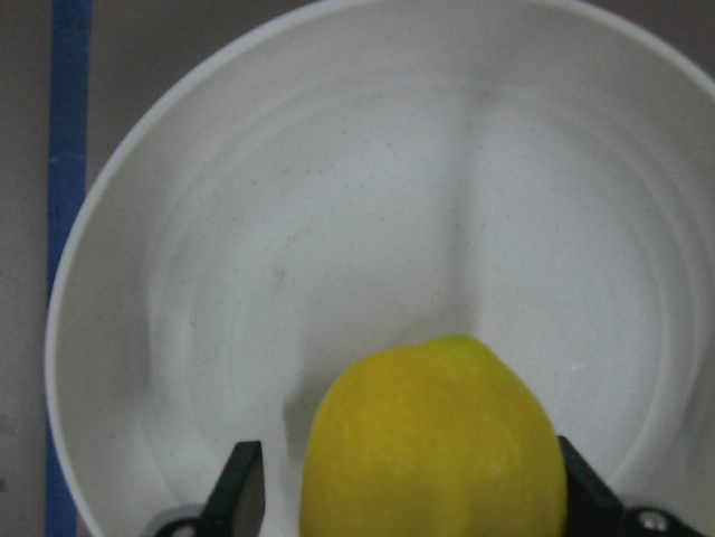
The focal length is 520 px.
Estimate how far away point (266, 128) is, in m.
0.139
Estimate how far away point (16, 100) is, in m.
0.143
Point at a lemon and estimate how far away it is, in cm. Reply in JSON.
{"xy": [432, 444], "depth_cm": 11.6}
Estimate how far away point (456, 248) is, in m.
0.153
